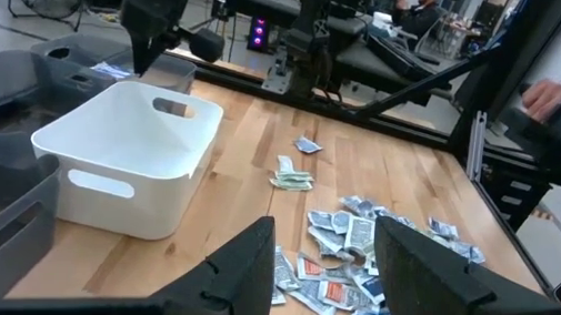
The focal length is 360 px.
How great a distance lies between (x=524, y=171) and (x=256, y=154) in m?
0.56

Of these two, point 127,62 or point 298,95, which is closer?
point 127,62

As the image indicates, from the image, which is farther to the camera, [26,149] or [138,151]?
[138,151]

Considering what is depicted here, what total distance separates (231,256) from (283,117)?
574 mm

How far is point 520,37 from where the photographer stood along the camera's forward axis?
2.157ft

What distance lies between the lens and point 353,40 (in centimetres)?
105.7

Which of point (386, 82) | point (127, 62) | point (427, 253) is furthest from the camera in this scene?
point (386, 82)

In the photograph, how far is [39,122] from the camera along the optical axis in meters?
0.46

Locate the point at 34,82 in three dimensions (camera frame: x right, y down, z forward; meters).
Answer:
(-0.319, -0.097, 0.478)

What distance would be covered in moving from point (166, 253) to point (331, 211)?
19.8 cm

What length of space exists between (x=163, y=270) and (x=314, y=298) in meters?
0.13

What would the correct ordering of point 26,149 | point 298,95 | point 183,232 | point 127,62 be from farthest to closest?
point 298,95
point 127,62
point 183,232
point 26,149

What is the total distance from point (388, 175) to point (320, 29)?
306 mm

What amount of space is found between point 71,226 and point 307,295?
0.699ft

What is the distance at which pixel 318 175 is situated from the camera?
49.2 cm

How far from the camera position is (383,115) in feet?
2.49

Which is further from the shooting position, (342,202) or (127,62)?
(127,62)

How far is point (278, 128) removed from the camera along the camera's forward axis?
0.59 m

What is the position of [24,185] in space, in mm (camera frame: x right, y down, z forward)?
(-207, 23, 295)

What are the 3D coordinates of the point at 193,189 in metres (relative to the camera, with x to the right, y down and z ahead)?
(-0.089, 0.033, 0.375)

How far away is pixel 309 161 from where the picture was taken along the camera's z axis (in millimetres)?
522

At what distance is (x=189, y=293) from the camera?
2.43 inches

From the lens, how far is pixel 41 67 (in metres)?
0.47
